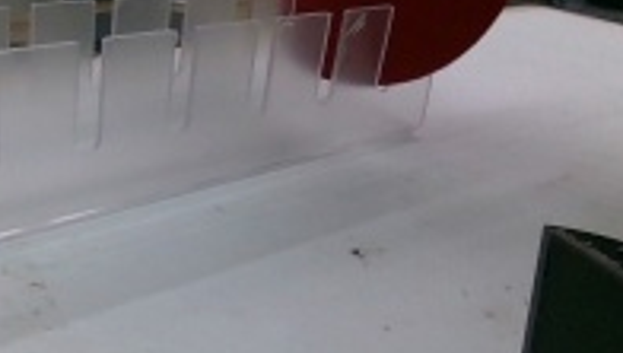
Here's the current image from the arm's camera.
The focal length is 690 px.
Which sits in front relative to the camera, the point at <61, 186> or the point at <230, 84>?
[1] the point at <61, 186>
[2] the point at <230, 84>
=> 1
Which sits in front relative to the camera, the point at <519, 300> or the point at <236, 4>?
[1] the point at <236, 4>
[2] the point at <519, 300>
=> 2
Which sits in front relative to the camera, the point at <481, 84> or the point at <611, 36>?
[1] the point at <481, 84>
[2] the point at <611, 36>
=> 1
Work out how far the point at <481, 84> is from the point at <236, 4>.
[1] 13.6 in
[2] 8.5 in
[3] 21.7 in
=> 2
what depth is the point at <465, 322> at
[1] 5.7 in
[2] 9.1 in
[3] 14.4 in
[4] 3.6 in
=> 2
